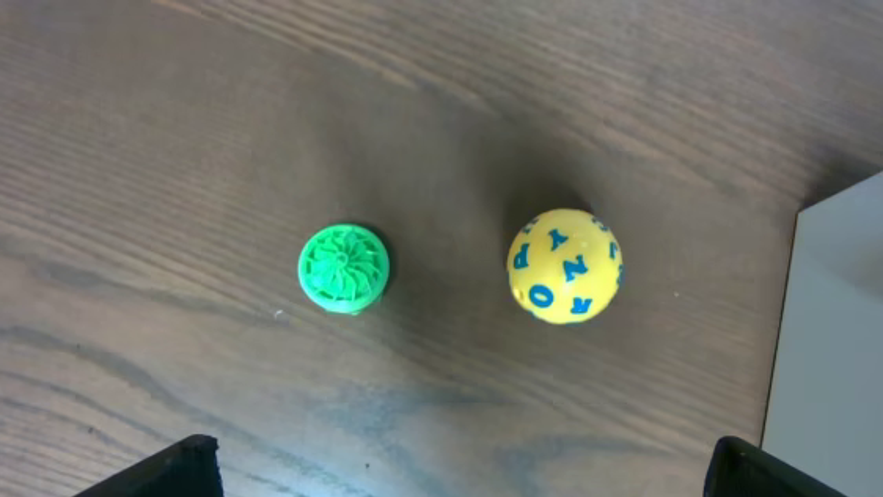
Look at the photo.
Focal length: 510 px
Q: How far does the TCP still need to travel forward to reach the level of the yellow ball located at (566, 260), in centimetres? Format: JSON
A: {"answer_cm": 17.2}
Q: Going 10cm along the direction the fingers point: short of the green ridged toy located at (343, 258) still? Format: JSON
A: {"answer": true}
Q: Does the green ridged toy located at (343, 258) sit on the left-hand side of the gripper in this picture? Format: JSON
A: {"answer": true}
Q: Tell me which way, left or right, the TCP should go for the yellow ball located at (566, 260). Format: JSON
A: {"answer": "right"}
